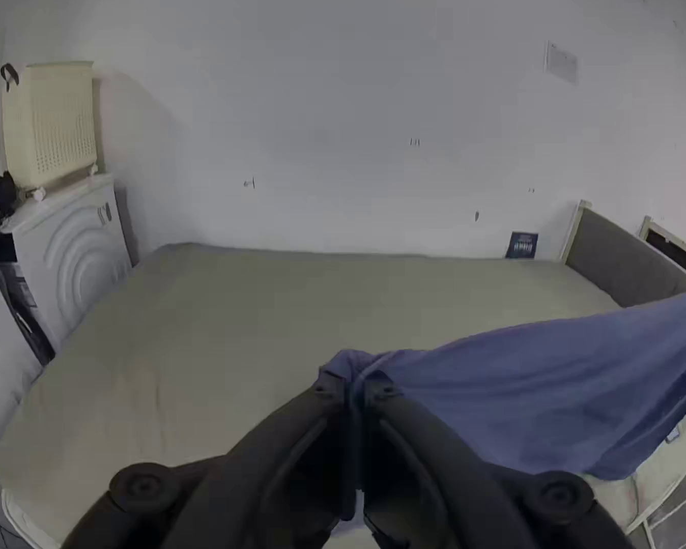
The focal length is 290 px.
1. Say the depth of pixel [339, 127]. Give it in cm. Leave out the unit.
97.1
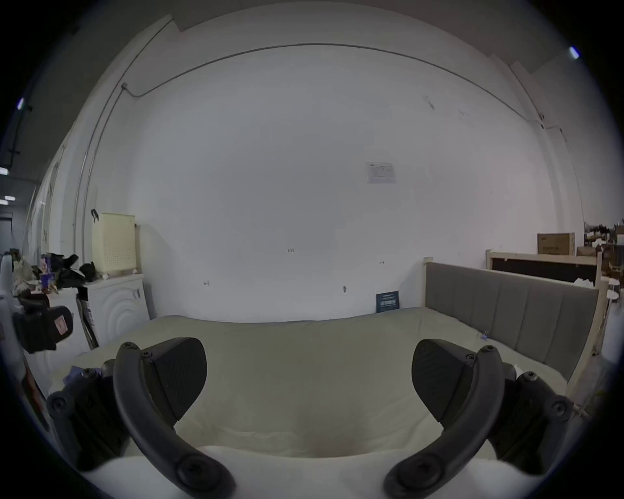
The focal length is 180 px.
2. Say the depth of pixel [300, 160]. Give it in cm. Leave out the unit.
118.0
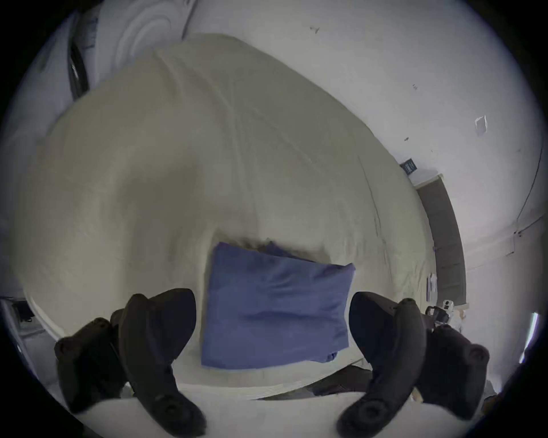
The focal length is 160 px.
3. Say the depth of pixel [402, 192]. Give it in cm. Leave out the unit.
76.3
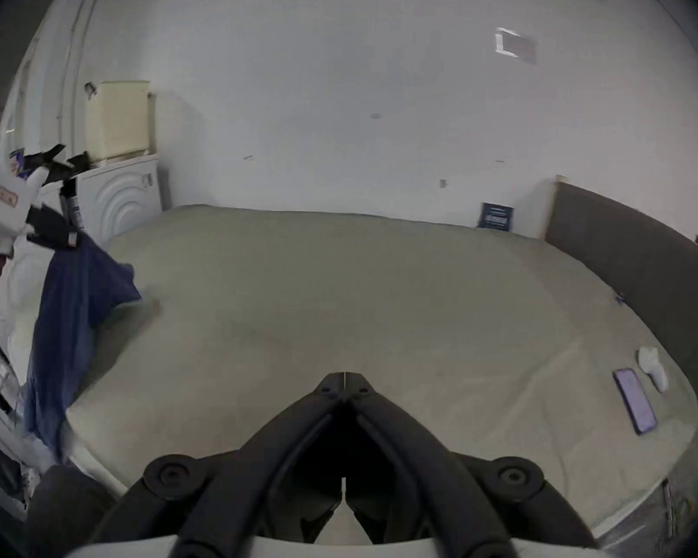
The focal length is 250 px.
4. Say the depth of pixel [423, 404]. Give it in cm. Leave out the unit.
30.2
